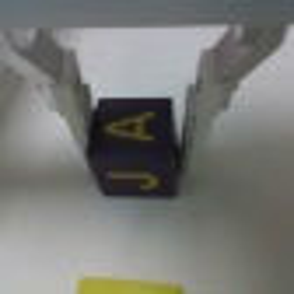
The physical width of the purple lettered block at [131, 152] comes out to 34 mm.
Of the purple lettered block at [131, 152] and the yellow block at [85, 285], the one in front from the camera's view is the yellow block.
